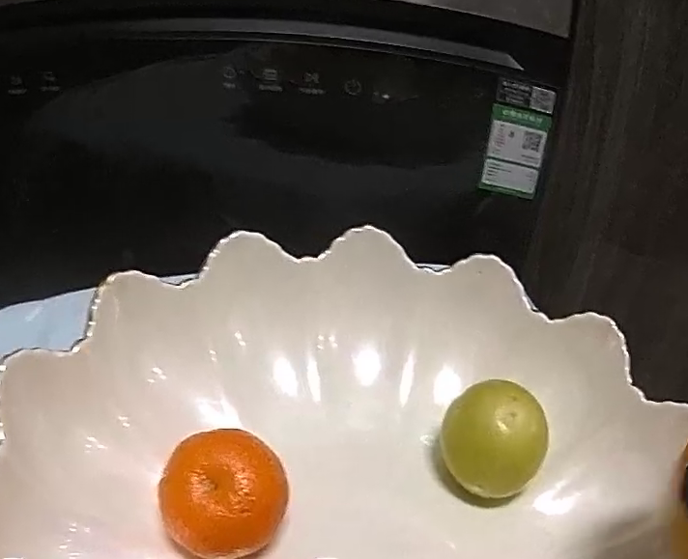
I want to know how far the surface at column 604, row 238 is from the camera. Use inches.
17.7
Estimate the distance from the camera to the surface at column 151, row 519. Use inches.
8.0
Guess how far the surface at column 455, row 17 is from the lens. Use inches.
14.5
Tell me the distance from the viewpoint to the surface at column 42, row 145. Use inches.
16.4
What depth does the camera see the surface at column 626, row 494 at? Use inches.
8.9
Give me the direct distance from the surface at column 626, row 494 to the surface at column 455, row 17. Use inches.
11.7
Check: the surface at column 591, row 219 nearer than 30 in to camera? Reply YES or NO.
YES.
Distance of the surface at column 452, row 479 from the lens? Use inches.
9.8
